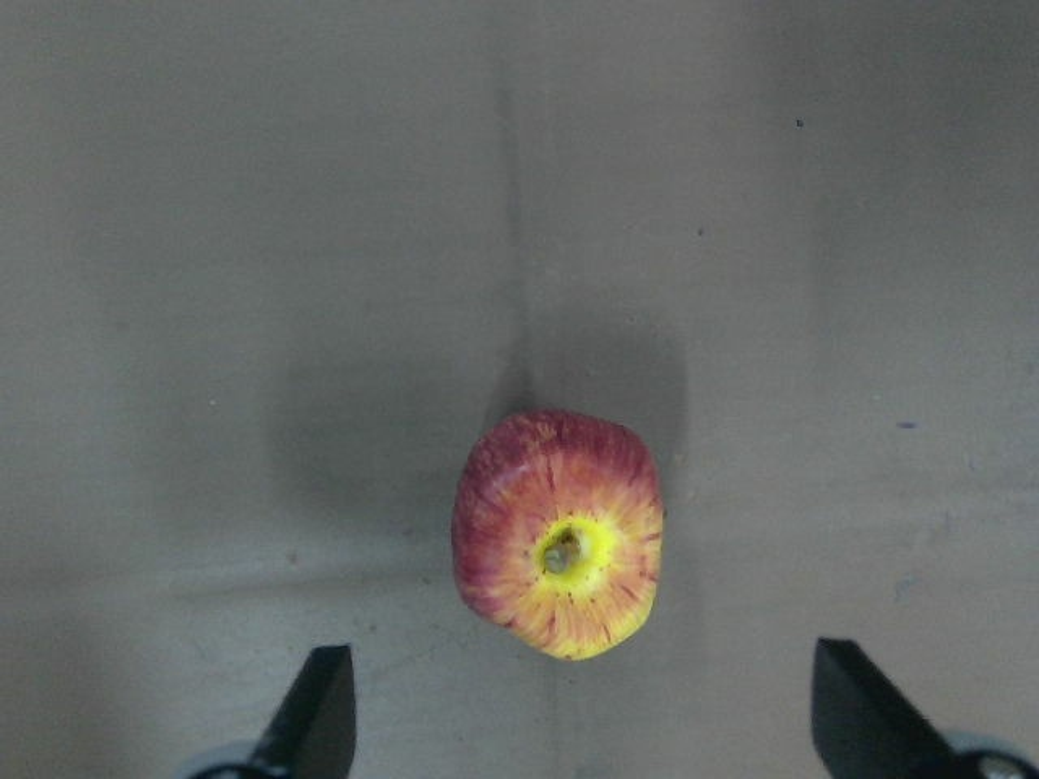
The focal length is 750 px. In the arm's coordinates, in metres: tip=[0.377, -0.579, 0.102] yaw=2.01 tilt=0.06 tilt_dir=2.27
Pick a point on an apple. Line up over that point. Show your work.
Apple: pixel (557, 523)
Where the gripper would land: (559, 593)
Gap right in the picture ≈ 0.000 m
Gap up in the picture ≈ 0.018 m
Picture right, in the arm's axes = (cos(yaw), sin(yaw)) = (cos(2.01), sin(2.01)) = (-0.425, 0.905)
Picture up, in the arm's axes = (-sin(yaw), cos(yaw)) = (-0.905, -0.425)
Move = gap right × picture right + gap up × picture up = 0.000 × (-0.425, 0.905) + 0.018 × (-0.905, -0.425) = (-0.016, -0.008) m
Target = tip + move = (0.377, -0.579) + (-0.016, -0.008) = (0.361, -0.587) m
Distance to move = √((-0.016)² + (-0.008)²) = 0.018 m
Lined up already (within 0.02 m)? 0.018 < 0.02, so yes
